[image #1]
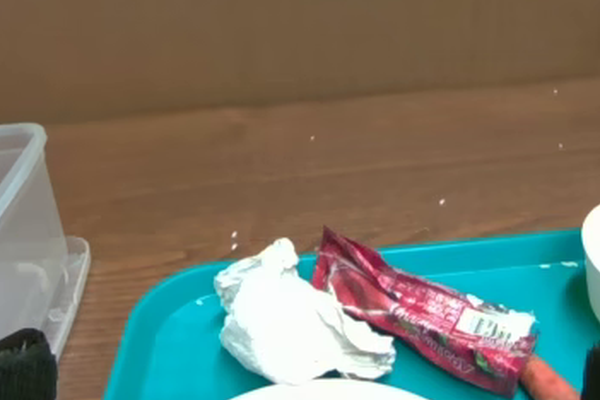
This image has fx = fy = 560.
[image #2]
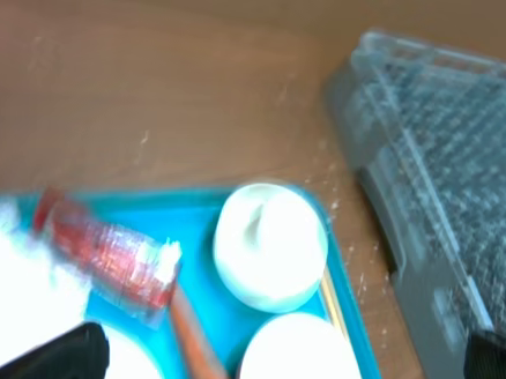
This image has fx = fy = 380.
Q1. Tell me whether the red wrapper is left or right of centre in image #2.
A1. left

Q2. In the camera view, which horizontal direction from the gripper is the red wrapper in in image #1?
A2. right

